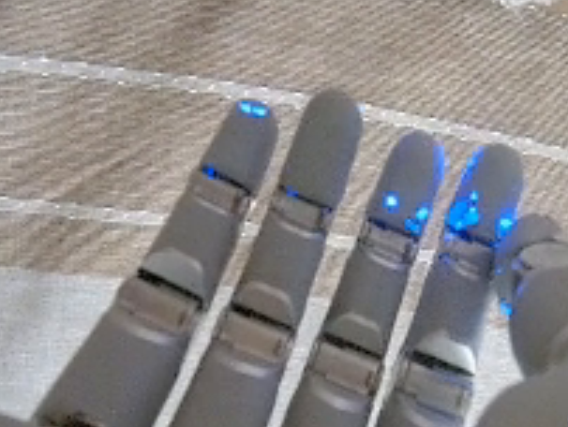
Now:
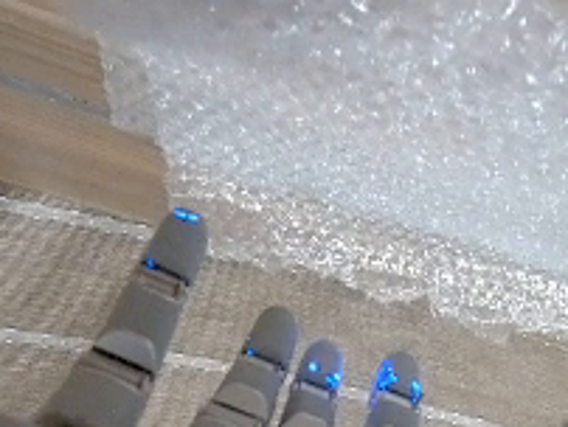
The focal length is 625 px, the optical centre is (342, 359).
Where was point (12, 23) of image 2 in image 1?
out of view
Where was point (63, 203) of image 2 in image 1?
out of view
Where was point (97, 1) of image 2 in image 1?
out of view
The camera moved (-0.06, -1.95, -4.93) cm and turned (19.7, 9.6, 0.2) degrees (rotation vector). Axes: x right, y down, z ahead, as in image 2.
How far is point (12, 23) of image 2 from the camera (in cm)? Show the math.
In image 1: out of view, so can't triangulate
Depth by eye: about 25.8 cm
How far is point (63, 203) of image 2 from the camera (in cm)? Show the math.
In image 1: out of view, so can't triangulate
Depth by eye: about 57.3 cm
